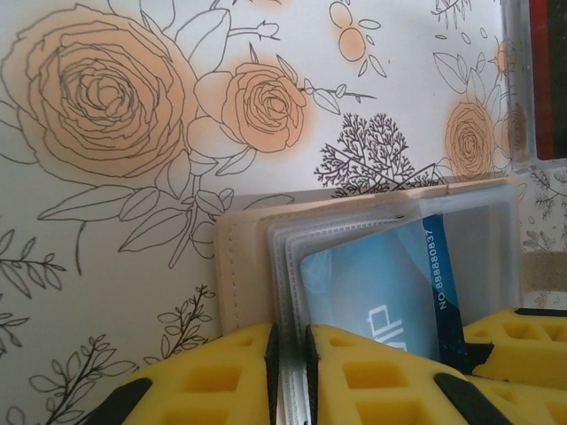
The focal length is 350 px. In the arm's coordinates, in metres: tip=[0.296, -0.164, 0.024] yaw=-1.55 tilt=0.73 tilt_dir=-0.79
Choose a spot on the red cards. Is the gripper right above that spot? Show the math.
Red cards: pixel (549, 70)
Where the gripper would land: (293, 339)
Offset right in the image ≈ 0.144 m
Offset up in the image ≈ 0.102 m
Image right, in the arm's axes = (cos(yaw), sin(yaw)) = (cos(-1.55), sin(-1.55)) = (0.021, -1.000)
Image up, in the arm's axes = (-sin(yaw), cos(yaw)) = (1.000, 0.021)
Move = offset right × image right + offset up × image up = 0.144 × (0.021, -1.000) + 0.102 × (1.000, 0.021) = (0.105, -0.142) m
New position = tip + move = (0.296, -0.164) + (0.105, -0.142) = (0.401, -0.306) m
Length of the move = √(0.105² + (-0.142)²) = 0.177 m
Lined up (within 0.02 m)? 0.177 ≥ 0.02, so no
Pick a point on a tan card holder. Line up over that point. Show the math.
Tan card holder: pixel (237, 266)
Where the gripper would land: (293, 339)
Offset right in the image ≈ -0.014 m
Offset up in the image ≈ 0.019 m
Image right, in the arm's axes = (cos(yaw), sin(yaw)) = (cos(-1.55), sin(-1.55)) = (0.021, -1.000)
Image up, in the arm's axes = (-sin(yaw), cos(yaw)) = (1.000, 0.021)
Move = offset right × image right + offset up × image up = -0.014 × (0.021, -1.000) + 0.019 × (1.000, 0.021) = (0.019, 0.014) m
New position = tip + move = (0.296, -0.164) + (0.019, 0.014) = (0.315, -0.150) m
Length of the move = √(0.019² + 0.014²) = 0.024 m
Already lined up (within 0.02 m)? 0.024 ≥ 0.02, so no
